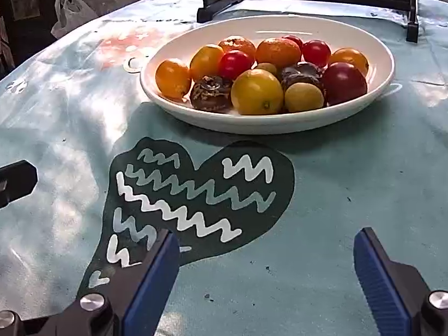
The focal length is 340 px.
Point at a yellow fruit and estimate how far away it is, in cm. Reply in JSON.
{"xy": [256, 92], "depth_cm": 23.2}
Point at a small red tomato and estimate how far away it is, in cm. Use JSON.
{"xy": [235, 63], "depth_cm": 30.1}
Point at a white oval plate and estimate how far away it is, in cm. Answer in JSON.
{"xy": [256, 29], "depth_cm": 42.4}
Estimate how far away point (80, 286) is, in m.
0.17
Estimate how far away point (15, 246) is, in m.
0.19
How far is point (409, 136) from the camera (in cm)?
26.5
